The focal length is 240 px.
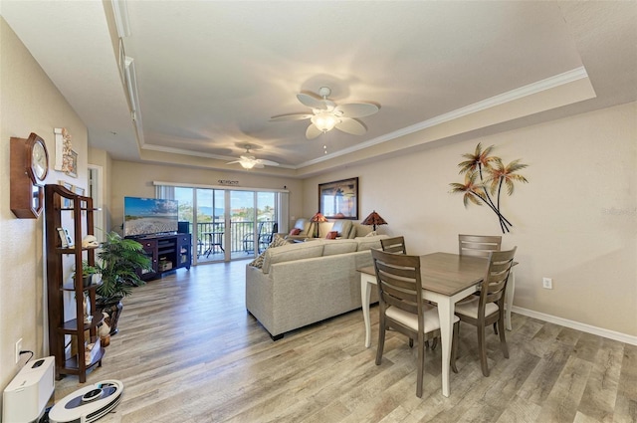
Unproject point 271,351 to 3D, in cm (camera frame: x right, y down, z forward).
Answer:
(-44, 132, 229)

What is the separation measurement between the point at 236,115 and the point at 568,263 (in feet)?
14.7

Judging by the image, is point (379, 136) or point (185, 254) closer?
point (379, 136)

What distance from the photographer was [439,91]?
274 centimetres

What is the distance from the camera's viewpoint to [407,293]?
5.97 feet

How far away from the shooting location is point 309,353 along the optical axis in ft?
7.41

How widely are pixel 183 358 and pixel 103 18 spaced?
8.31 feet

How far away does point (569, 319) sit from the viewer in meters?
2.76

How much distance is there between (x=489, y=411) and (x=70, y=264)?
3.71 metres

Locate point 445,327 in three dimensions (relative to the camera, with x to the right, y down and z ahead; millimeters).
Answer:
(887, 814, 1705)

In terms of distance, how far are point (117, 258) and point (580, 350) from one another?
14.9 feet

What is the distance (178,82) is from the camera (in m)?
2.52

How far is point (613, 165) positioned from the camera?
98.4 inches

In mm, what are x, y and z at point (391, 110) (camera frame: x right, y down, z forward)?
(984, -1352, 3279)

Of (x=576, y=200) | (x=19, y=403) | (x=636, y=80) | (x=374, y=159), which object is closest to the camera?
(x=19, y=403)

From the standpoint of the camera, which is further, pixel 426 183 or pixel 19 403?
pixel 426 183

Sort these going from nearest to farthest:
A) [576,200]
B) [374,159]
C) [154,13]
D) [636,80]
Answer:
1. [154,13]
2. [636,80]
3. [576,200]
4. [374,159]

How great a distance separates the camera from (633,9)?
1337 millimetres

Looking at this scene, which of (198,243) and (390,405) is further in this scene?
(198,243)

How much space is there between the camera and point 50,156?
6.63 feet

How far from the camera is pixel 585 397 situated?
170 cm

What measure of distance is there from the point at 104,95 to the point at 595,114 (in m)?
4.92

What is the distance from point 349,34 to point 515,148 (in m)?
2.71
